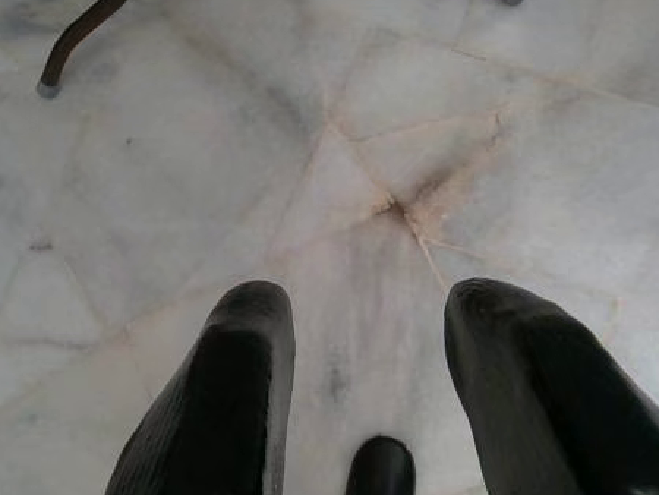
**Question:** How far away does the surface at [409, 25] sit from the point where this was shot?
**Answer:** 0.772 meters

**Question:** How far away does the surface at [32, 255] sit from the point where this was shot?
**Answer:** 0.767 meters

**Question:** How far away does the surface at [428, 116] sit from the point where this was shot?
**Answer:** 0.737 meters

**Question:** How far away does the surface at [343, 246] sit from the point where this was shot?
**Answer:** 0.709 meters

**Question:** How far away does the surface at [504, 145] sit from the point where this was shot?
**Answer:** 0.716 meters

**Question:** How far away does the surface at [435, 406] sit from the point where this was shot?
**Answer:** 0.653 meters

